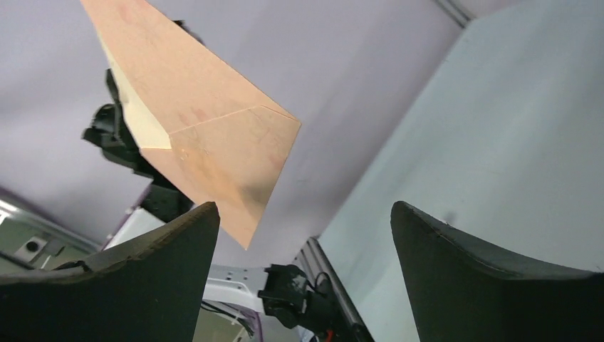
end effector to the envelope axial (mm): 29
required lateral move for the envelope: left
